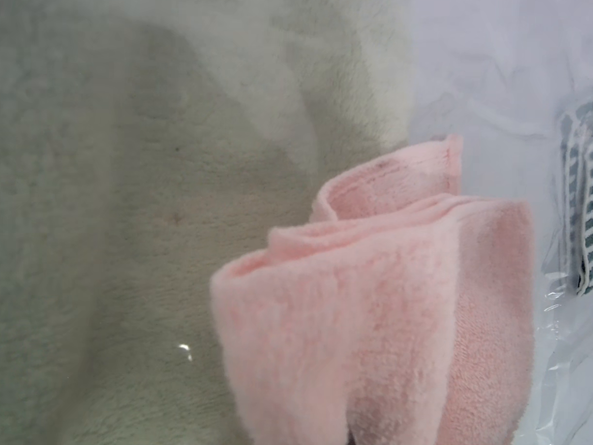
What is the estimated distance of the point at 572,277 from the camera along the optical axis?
0.333 meters

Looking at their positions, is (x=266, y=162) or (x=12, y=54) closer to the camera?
(x=12, y=54)

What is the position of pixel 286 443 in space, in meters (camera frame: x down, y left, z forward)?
(0.053, 0.002, 0.081)

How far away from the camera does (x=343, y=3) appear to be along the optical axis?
0.493 feet

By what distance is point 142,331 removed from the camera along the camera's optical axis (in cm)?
12.4

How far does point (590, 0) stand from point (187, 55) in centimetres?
38.4

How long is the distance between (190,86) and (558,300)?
15.31 inches

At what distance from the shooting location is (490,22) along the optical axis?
223 millimetres

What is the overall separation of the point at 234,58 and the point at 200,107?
23 mm

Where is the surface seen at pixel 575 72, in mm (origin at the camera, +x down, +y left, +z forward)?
(-128, -256, 298)

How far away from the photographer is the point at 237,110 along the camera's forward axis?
13.2 cm

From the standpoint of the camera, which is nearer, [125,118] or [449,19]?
[125,118]

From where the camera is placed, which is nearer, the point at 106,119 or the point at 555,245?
the point at 106,119

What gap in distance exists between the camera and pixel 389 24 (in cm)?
16.8

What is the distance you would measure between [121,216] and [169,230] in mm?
16

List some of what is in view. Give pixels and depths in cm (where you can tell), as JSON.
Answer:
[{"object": "pink towel", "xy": [373, 330]}, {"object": "pale green towel", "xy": [31, 206], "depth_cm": 10.2}]

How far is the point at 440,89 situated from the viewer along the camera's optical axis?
20.0cm

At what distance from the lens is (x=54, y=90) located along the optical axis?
10.5 centimetres
